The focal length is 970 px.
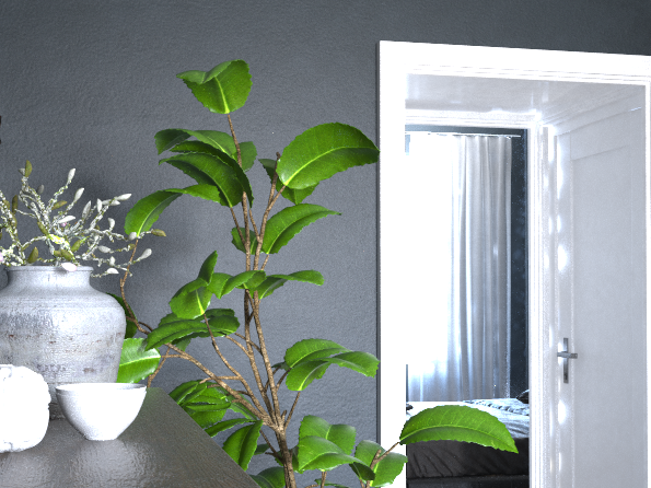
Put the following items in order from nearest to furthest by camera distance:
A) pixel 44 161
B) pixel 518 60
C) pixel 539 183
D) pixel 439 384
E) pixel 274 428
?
pixel 274 428
pixel 44 161
pixel 518 60
pixel 539 183
pixel 439 384

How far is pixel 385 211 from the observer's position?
3.49 meters

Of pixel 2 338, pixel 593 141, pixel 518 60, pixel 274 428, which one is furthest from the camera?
pixel 593 141

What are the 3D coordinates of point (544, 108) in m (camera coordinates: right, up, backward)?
(1.00, 0.62, -4.56)

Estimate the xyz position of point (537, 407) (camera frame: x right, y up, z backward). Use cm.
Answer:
(101, -78, -464)

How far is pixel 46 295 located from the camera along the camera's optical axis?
1.44 m

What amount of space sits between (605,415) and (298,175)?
97.5 inches

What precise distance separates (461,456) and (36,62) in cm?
337

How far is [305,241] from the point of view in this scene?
3.44 m

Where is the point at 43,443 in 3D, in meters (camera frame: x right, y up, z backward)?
(-0.36, -0.25, -1.20)

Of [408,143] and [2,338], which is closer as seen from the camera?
[2,338]

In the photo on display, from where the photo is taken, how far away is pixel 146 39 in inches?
131

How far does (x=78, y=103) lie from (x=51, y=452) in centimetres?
232

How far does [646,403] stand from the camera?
12.3 ft

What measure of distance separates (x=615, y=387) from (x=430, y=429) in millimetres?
2189

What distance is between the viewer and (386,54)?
352cm

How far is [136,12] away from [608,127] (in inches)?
81.8

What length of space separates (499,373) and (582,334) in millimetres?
4152

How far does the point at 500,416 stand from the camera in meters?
6.18

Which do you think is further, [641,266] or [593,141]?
[593,141]

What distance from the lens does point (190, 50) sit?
11.1ft

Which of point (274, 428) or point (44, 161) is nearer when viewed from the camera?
point (274, 428)

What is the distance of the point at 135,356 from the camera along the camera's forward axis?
7.26 ft
